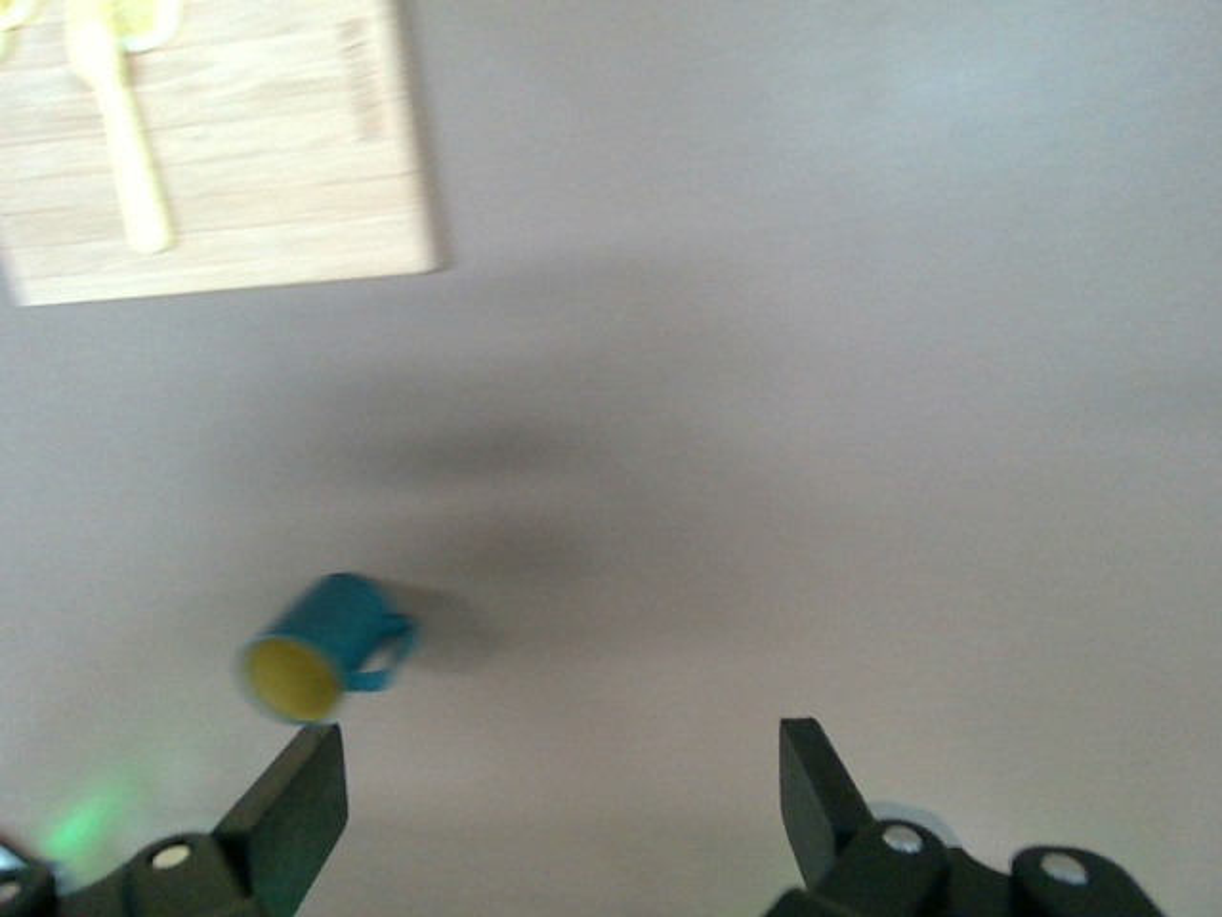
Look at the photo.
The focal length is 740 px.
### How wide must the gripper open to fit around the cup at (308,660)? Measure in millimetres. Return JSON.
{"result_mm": 82}

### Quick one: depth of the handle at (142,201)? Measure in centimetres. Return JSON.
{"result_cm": 52}

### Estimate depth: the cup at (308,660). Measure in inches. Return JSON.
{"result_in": 21}

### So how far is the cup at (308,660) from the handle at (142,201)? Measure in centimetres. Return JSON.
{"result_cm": 35}

